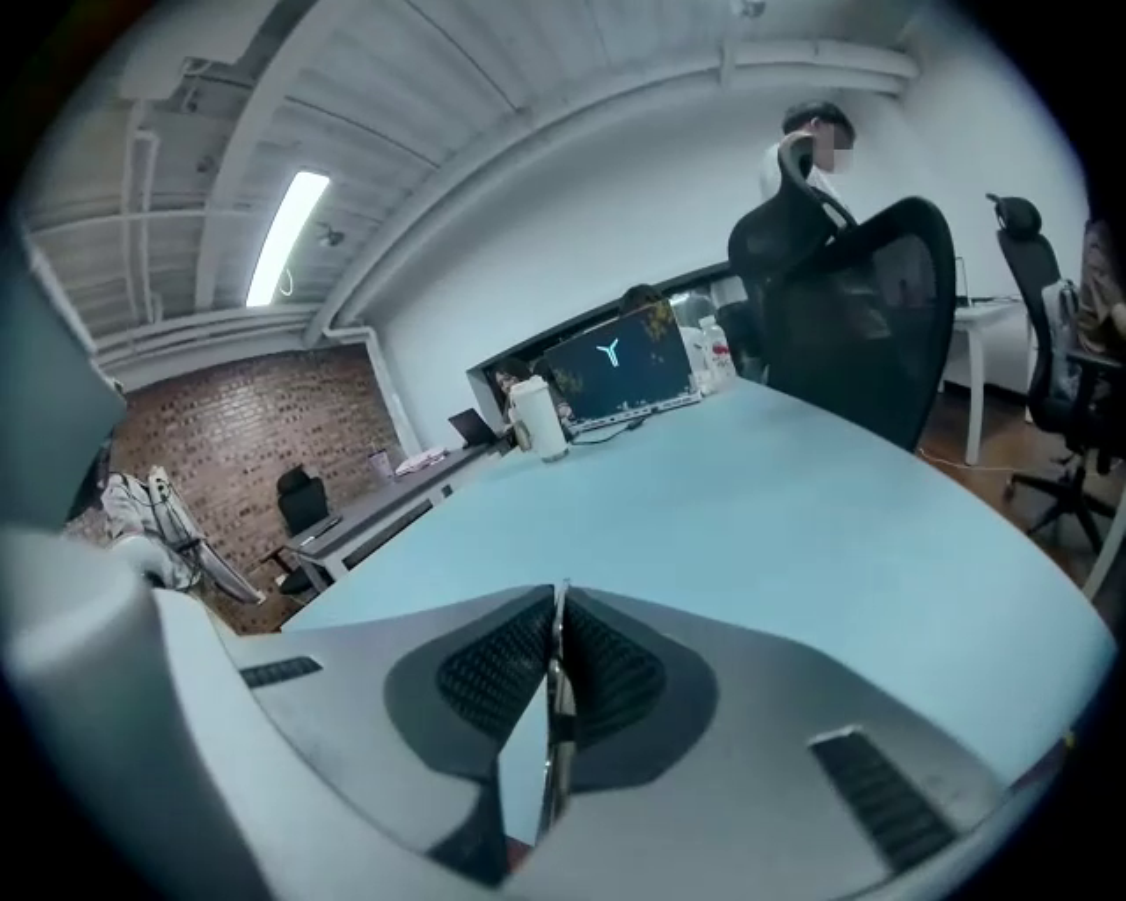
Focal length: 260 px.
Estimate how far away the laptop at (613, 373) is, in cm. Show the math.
Real size ≈ 33.9 cm
Edge pixels: (560, 391), (683, 350)
Size in pixels = √((683 − 560)² + (391 − 350)²) = 130 px
Depth = focal length × real size ÷ size in pixels = 260 × 33.9 ÷ 130 = 67.8 cm
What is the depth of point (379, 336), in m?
2.320
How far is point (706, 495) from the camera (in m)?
0.269
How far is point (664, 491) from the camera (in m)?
0.314
